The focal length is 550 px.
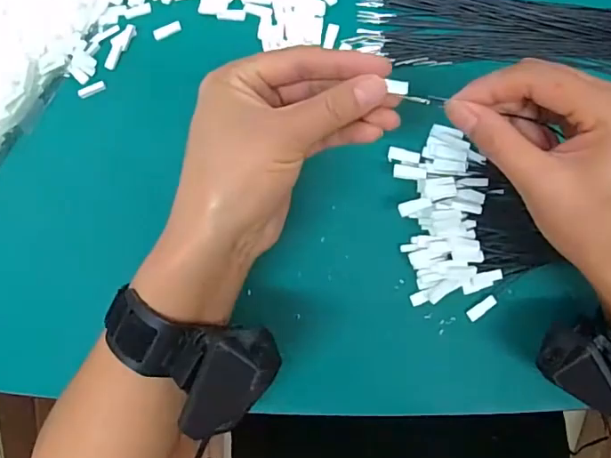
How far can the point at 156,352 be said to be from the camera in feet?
0.854

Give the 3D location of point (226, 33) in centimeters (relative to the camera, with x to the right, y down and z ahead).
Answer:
(-5.4, -13.5, 35.8)

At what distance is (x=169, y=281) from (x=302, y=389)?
0.417 feet

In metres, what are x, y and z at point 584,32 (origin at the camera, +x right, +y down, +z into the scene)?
(0.197, -0.144, 0.337)

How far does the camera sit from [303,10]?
35.5 cm

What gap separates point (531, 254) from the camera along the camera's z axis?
319 mm

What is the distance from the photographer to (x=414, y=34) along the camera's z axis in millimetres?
346

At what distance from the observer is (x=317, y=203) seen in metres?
0.336

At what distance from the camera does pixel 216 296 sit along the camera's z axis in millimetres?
269

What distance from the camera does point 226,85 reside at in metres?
0.258

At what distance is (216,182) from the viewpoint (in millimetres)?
249

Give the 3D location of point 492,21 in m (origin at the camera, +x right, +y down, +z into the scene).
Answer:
(0.127, -0.145, 0.343)

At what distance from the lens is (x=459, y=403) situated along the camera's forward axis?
32.3cm
